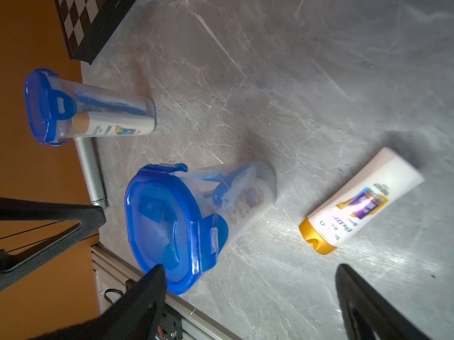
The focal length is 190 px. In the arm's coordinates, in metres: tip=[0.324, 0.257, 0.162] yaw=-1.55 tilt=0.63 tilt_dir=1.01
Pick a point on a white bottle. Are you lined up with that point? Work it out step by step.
White bottle: at (388, 177)
Going straight down, the gripper lands at: (318, 196)
Error right in the picture ≈ 0.062 m
Error up in the picture ≈ 0.032 m
Picture right, in the arm's axes = (cos(yaw), sin(yaw)) = (cos(-1.55), sin(-1.55)) = (0.021, -1.000)
Picture up, in the arm's axes = (-sin(yaw), cos(yaw)) = (1.000, 0.021)
Move = error right * picture right + error up * picture up = 0.062 * (0.021, -1.000) + 0.032 * (1.000, 0.021) = (0.033, -0.061) m
Target = tip + move = (0.324, 0.257) + (0.033, -0.061) = (0.357, 0.196) m
Length of the move = sqrt(0.033^2 + (-0.061)^2) = 0.069 m
Lined up (within 0.02 m)? 0.069 >= 0.02, so no
